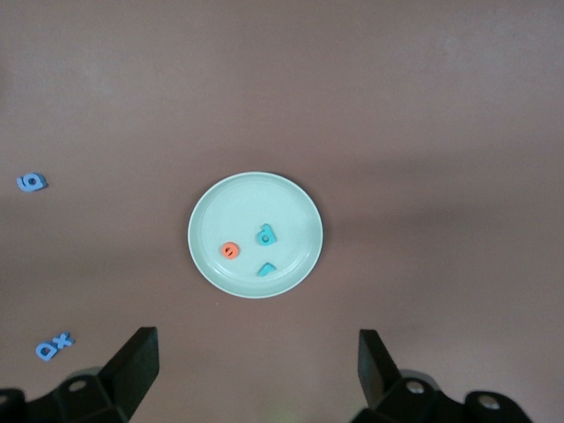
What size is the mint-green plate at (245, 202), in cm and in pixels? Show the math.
Real size ≈ 19.7 cm
Edge pixels: (188, 235), (322, 235)
Size in the image = 322 − 188 = 134 px
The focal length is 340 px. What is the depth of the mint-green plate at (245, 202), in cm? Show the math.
Depth = focal length × real size / size in the image = 340 × 19.7 / 134 = 50.0 cm
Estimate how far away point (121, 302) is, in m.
0.55
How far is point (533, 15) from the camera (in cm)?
45.7
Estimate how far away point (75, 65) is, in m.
0.45
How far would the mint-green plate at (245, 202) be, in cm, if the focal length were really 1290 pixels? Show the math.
Depth = focal length × real size / size in the image = 1290 × 19.7 / 134 = 189.6 cm
